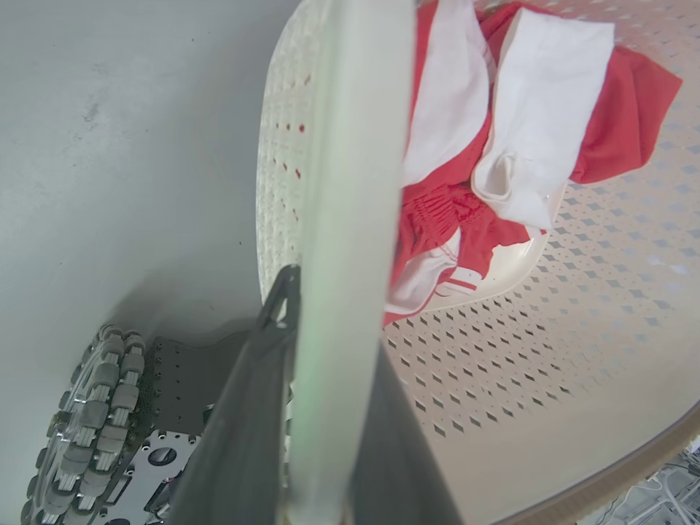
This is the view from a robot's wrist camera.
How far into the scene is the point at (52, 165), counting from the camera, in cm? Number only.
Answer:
22.0
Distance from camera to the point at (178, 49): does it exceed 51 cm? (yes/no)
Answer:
no
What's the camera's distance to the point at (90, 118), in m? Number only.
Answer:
0.218
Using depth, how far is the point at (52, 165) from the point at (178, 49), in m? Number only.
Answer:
0.116
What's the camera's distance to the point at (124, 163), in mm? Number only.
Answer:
236
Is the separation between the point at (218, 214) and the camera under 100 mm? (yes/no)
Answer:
no
